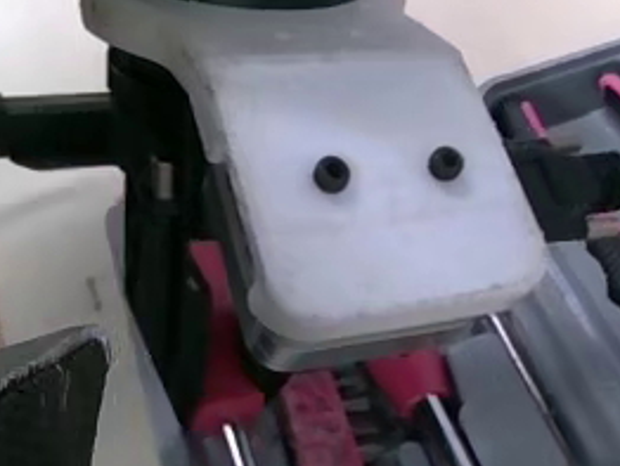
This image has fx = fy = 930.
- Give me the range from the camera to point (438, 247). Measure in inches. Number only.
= 5.6
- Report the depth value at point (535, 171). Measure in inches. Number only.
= 6.7
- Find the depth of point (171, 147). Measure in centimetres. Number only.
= 18.6
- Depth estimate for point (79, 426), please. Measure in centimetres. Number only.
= 9.3
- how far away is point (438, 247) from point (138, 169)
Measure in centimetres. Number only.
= 8.0
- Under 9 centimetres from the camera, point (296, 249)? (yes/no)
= no
